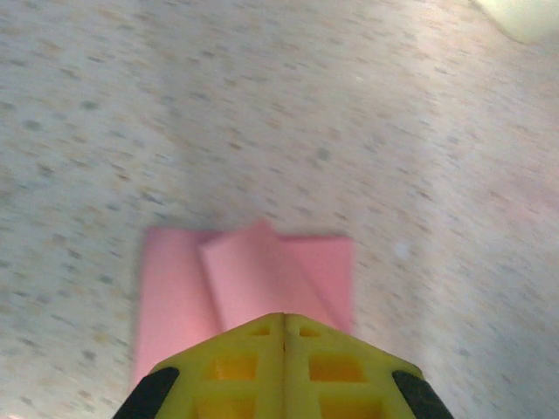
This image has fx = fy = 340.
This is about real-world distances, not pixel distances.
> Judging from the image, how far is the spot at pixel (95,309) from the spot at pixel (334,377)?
About 8.8 cm.
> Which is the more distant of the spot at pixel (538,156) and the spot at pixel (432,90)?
The spot at pixel (538,156).
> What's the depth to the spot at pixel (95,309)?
About 11.8 cm.
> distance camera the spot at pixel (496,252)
About 19.9 cm.
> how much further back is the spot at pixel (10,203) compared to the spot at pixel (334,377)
About 3.6 cm.
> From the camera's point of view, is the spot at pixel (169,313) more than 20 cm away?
No.
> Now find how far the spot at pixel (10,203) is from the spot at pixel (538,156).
About 28.0 cm.
